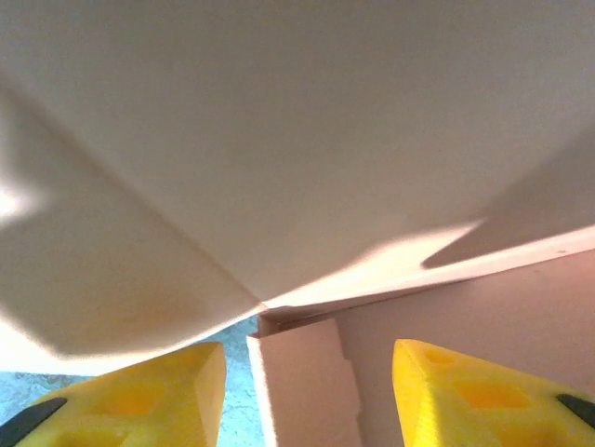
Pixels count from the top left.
Is the surface at (460, 394) farther from the camera than the surface at (217, 377), or is it the other way around?
(a) the surface at (460, 394)
(b) the surface at (217, 377)
(b)

Along the viewing direction, how far away is the surface at (143, 379)?
(a) 4.2 cm
(b) 2.5 cm
(c) 7.1 cm
(d) 1.5 cm
(c)

Which lies at the greater depth: the surface at (572, 317) or the surface at (433, 426)?
(a) the surface at (572, 317)
(b) the surface at (433, 426)
(a)

The surface at (186, 371) — depth?
(a) 5.3 cm
(b) 7.4 cm
(b)

camera to the surface at (406, 375) distance pls
(a) 4.5 cm
(b) 2.5 cm
(c) 8.1 cm
(d) 1.4 cm
(c)

